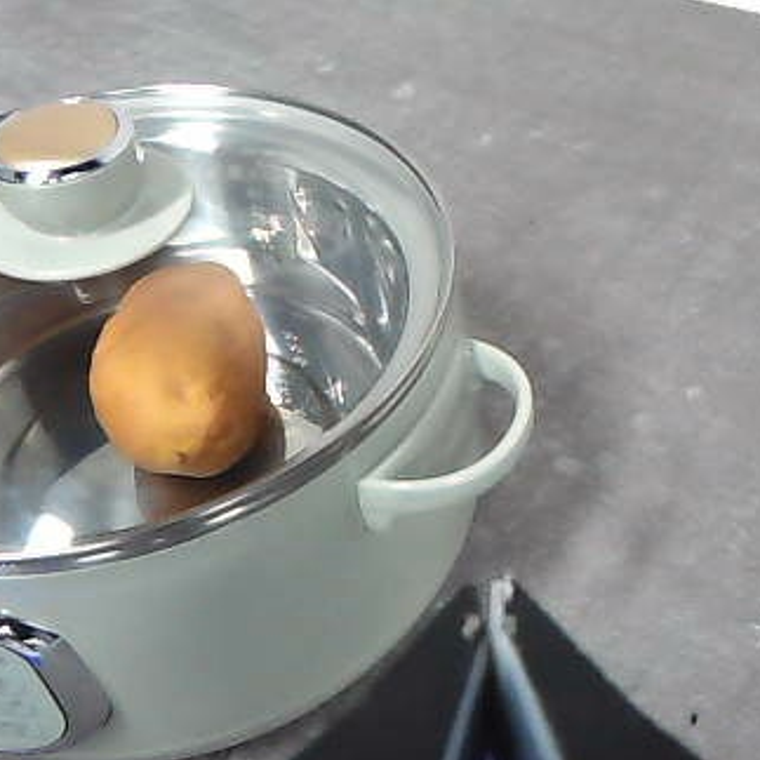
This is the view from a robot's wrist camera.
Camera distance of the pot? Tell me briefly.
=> About 31.5 cm from the camera.
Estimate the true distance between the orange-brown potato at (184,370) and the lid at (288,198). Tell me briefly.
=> Around 9.4 cm, point to point.
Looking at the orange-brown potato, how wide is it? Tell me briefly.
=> It's about 6.3 cm across.
